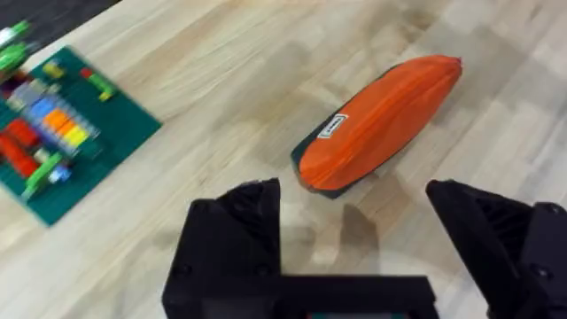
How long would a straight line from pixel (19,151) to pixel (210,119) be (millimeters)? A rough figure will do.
approx 202 mm
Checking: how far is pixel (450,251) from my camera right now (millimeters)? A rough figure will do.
Maybe 382 mm.
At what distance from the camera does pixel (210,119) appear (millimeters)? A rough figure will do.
Close to 395 mm.
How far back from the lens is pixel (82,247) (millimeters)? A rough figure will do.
Looks like 336 mm.
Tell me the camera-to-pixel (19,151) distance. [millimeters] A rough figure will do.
I'd estimate 342 mm.
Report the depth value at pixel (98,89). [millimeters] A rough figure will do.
Roughly 385 mm from the viewpoint.
